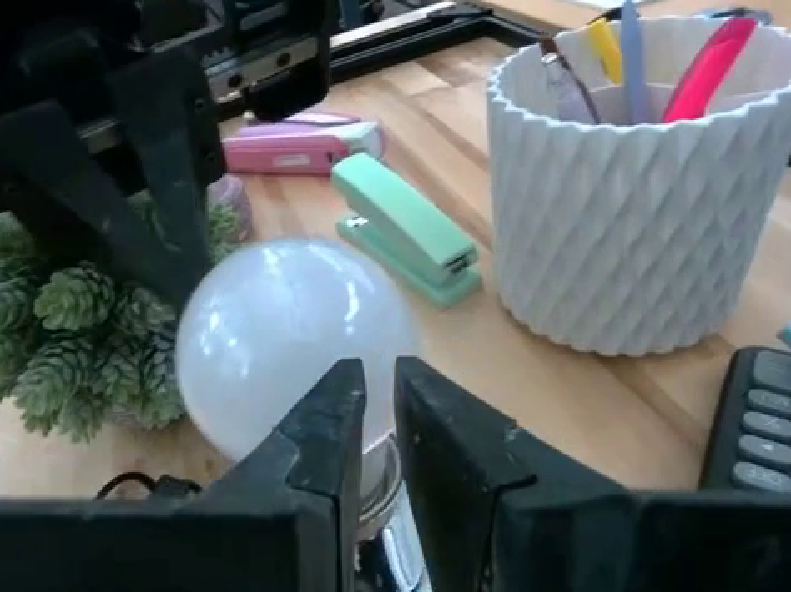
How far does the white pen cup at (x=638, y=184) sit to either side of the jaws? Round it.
For the white pen cup at (x=638, y=184): 10 centimeters to the right.
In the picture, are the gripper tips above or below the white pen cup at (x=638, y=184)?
The gripper tips appear below the white pen cup at (x=638, y=184) in the picture.
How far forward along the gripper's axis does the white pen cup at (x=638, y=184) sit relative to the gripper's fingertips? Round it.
I'd say 10 centimeters.
